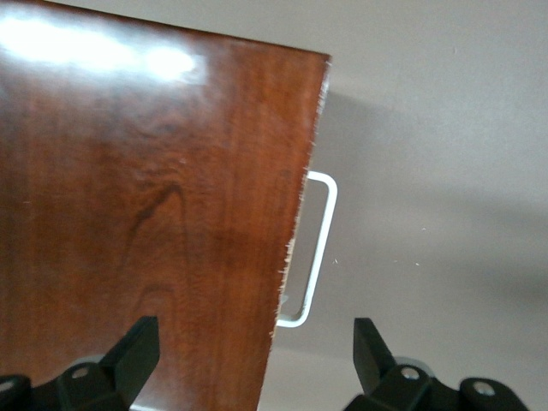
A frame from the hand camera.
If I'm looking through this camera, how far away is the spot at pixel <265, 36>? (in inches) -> 16.7 in
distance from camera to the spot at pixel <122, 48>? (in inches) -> 9.3 in
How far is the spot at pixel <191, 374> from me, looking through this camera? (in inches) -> 12.0 in
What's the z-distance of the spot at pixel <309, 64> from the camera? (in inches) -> 9.2 in
